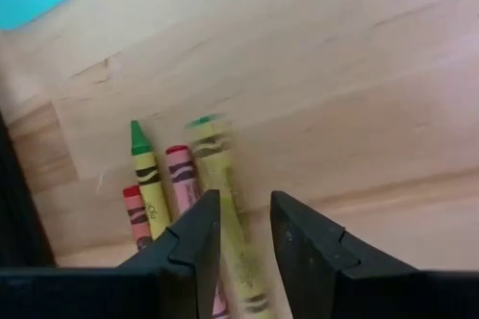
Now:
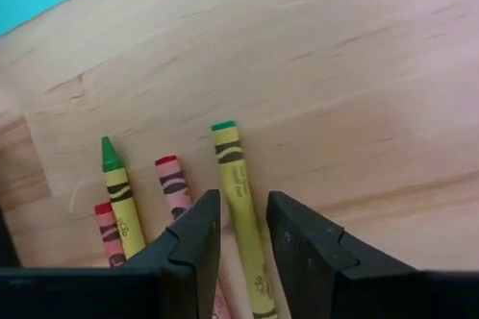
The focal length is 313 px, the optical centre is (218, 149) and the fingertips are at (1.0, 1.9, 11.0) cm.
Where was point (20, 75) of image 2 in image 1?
[46, 61]
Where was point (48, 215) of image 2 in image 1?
[76, 198]
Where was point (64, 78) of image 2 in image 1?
[88, 64]
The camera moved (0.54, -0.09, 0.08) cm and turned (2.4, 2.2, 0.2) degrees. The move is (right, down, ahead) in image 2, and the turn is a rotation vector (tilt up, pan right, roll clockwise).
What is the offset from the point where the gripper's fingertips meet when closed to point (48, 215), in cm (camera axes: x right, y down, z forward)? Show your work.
In image 1: (76, 198)
Lens distortion: small, but the point shifts too little to triangulate reliably
Depth ≈ 14.0 cm
Right of the camera = (x - centre x) * depth / focal length = (48 - 218) * 14.0 / 313 = -7.6 cm
Down from the camera = (y - centre y) * depth / focal length = (215 - 149) * 14.0 / 313 = 3.0 cm
From the fingertips = (right, down, depth) - fingertips = (-7.6, 3.0, 14.0) - (1.0, 1.9, 11.0) = (-8.6, 1.1, 3.0) cm
Is that point where the fingertips would close? no
